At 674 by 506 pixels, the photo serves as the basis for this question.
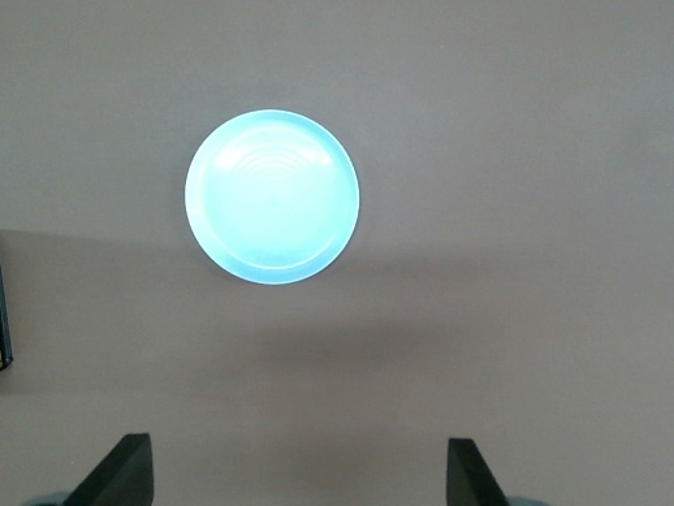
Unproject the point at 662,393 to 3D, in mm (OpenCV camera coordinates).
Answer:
(399, 172, 605)

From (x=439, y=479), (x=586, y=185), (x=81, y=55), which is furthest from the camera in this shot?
(x=439, y=479)

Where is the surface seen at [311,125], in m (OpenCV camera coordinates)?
(-0.027, -0.136, 0.540)

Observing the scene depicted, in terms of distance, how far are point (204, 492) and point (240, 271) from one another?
27.7cm

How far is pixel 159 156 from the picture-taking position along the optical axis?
0.550 m

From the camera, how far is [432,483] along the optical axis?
0.608 m

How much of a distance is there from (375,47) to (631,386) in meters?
0.501

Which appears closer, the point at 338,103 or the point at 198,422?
the point at 338,103

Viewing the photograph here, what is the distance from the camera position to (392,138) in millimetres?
557

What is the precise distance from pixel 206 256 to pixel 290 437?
0.774 ft

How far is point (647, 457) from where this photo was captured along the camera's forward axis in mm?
614

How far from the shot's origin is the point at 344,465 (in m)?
0.600

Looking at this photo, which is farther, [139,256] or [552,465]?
[552,465]

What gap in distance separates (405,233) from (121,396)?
0.378m

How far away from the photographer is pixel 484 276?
57.9 cm

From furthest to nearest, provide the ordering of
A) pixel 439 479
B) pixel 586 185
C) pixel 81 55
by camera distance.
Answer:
pixel 439 479, pixel 586 185, pixel 81 55

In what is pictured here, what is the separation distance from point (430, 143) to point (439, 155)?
1.6cm

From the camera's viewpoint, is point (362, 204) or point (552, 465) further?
point (552, 465)

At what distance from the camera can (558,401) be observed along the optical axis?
1.972 feet

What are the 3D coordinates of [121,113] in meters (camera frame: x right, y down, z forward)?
(-0.231, -0.149, 0.542)

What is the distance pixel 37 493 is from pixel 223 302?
1.076ft

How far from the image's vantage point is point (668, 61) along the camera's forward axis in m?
0.557

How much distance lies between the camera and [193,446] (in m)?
0.590
